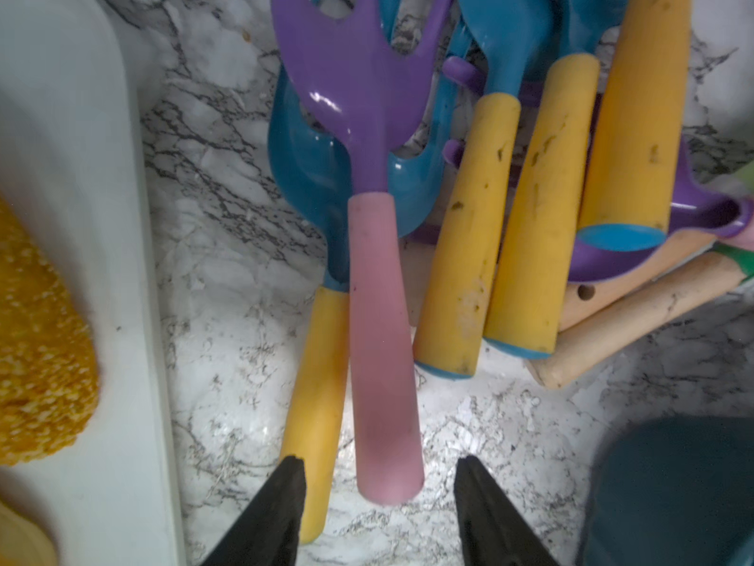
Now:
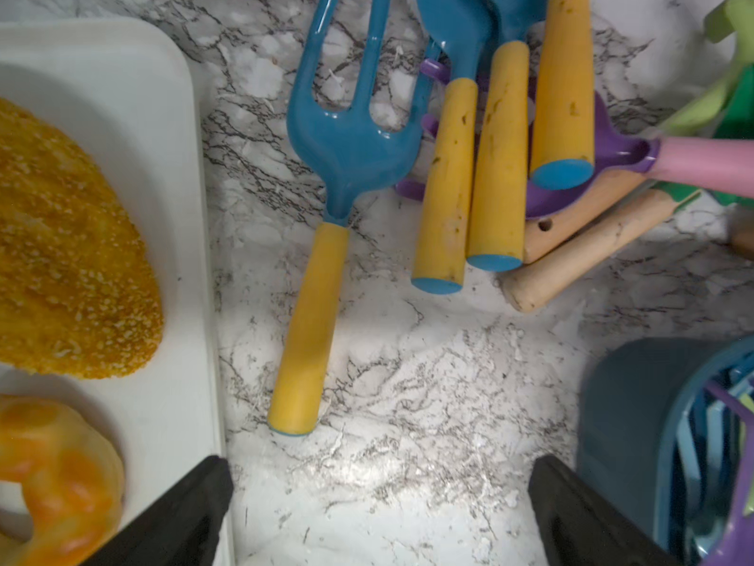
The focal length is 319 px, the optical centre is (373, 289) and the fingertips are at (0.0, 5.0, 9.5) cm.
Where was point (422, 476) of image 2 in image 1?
[412, 553]
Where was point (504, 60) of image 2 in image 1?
[565, 80]
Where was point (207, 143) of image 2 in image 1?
[152, 147]
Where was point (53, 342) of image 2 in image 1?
out of view
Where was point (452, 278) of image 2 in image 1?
[465, 370]
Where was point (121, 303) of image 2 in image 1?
[29, 381]
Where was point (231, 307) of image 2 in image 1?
[188, 363]
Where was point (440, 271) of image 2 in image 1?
[451, 360]
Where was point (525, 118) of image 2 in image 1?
[583, 162]
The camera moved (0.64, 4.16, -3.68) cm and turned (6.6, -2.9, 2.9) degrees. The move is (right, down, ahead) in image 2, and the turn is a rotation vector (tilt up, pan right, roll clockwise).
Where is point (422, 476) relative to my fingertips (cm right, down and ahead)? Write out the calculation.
Same point in image 1: (412, 553)
Lens distortion: small
Corrected for the turn = (412, 553) rotated by (-6.6, 2.9, -2.9) degrees = (450, 622)
Parallax in y = 622 - 476 = 146 px
Pixels from centre = 622 - 289 = 333 px
Depth = (focal length × move down - pixels from centre × move ahead) / parallax = (319 × 4.16 - 333 × (-3.68)) / 146 = (1327.04 - (-1225.44)) / 146 = 2552.48 / 146 = 17.5 cm
Right of the camera ≈ 2.7 cm
Down from the camera ≈ 9.6 cm
Offset = (right, down, depth) - fingertips = (2.7, 9.6, 17.5) - (0.0, 5.0, 9.5) = (2.7, 4.6, 8.0) cm
Is that point where the fingertips would close? no
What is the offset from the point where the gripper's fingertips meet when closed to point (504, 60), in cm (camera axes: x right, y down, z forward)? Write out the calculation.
Same point in image 1: (565, 80)
Lens distortion: small
Corrected for the turn = (565, 80) rotated by (-6.6, 2.9, -2.9) degrees = (564, 115)
Parallax in x = 564 - 504 = 60 px
Pixels from centre = 564 - 373 = 191 px
Depth = (focal length × move right - pixels from centre × move ahead) / parallax = (319 × 0.64 - 191 × (-3.68)) / 60 = (204.16 - (-702.88)) / 60 = 907.04 / 60 = 15.1 cm
Right of the camera ≈ 6.2 cm
Down from the camera ≈ -10.2 cm
Offset = (right, down, depth) - fingertips = (6.2, -10.2, 15.1) - (0.0, 5.0, 9.5) = (6.2, -15.2, 5.6) cm
Is that point where the fingertips would close? no
